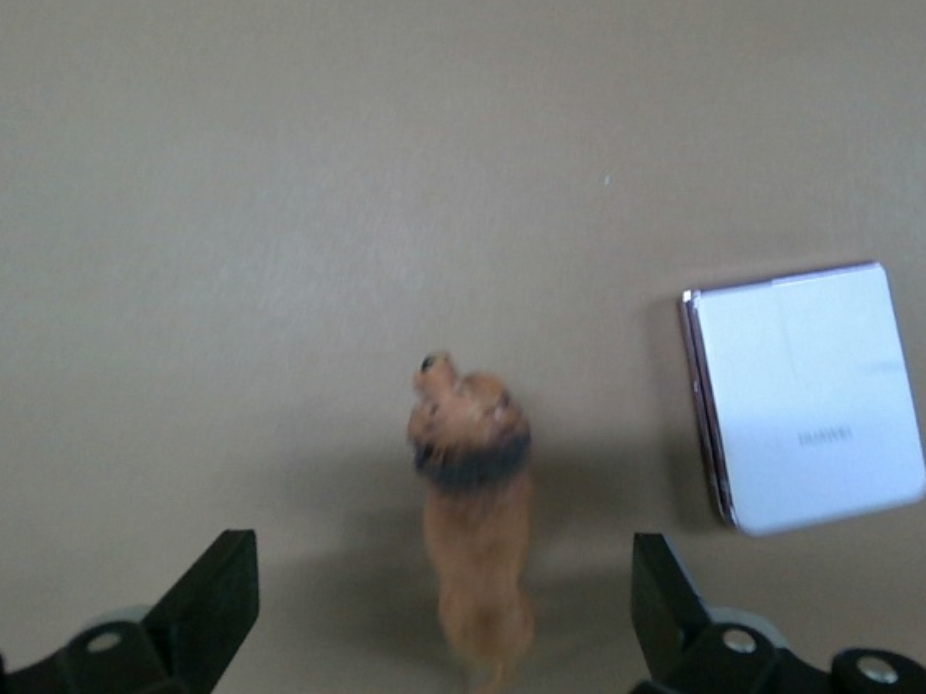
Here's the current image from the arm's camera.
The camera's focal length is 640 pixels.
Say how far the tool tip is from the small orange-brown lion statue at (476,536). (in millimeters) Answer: Something like 9 millimeters.
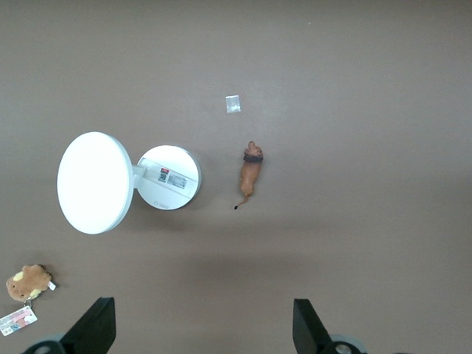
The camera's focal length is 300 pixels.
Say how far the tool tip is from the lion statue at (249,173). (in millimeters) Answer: Something like 365 millimeters.
